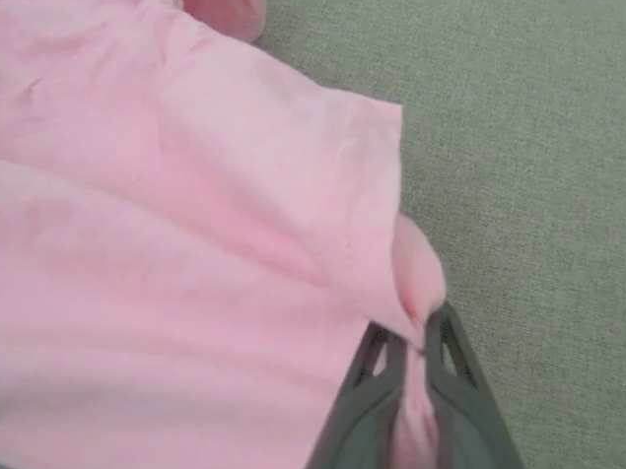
distance from camera to the spot at (526, 34) (cm) = 27.0
the spot at (410, 22) depth from viewpoint (cm) = 26.7
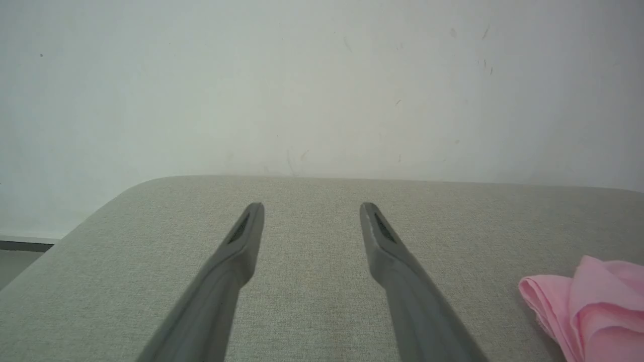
distance from camera to the spot at (50, 181) (cm) = 64.1
the spot at (474, 40) depth from viewpoint (cm) = 47.0
